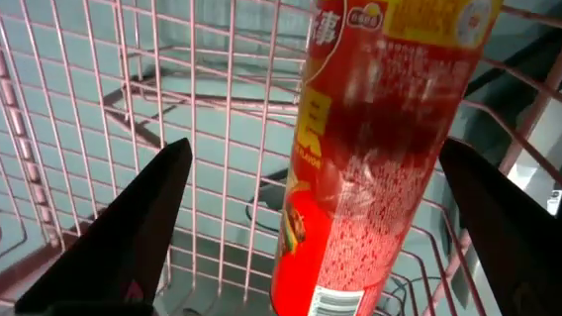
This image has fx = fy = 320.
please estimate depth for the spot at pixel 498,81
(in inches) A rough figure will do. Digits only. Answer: 28
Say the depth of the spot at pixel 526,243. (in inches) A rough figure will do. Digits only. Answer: 3
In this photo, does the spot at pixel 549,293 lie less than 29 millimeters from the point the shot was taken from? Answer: no
